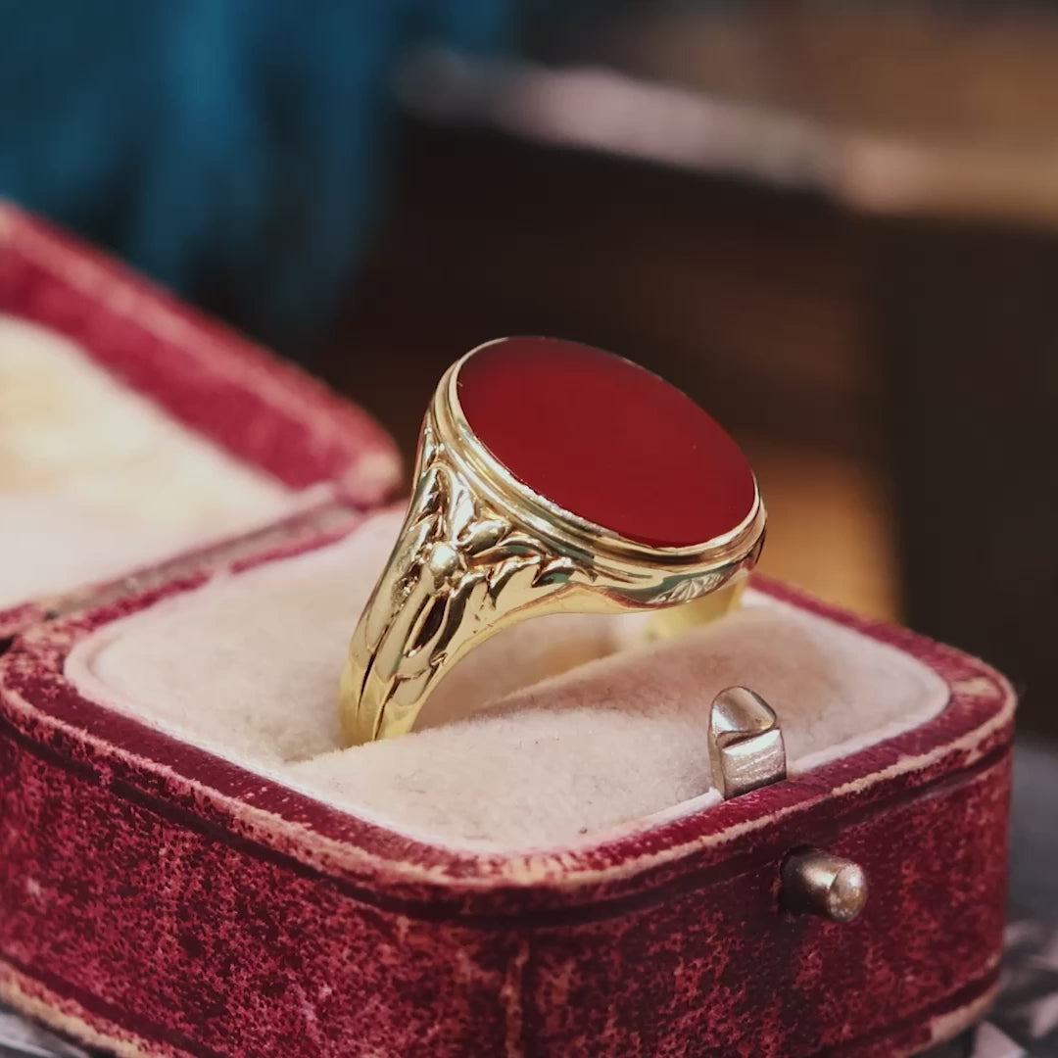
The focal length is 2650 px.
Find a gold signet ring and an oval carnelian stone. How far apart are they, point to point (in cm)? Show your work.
Gold signet ring: pixel (546, 515), depth ≈ 11.2 cm
Oval carnelian stone: pixel (605, 439), depth ≈ 11.7 cm
Difference across the image ≈ 0.4 cm
Depth difference = 11.7 − 11.2 = 0.5 cm
Distance = √(difference across the image² + depth difference²) = √(0.4² + 0.5²) = 0.6 cm
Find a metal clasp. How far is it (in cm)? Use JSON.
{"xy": [744, 743], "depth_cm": 10.9}
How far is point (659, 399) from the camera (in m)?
0.121
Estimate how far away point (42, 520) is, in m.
0.150
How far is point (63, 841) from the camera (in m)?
0.115
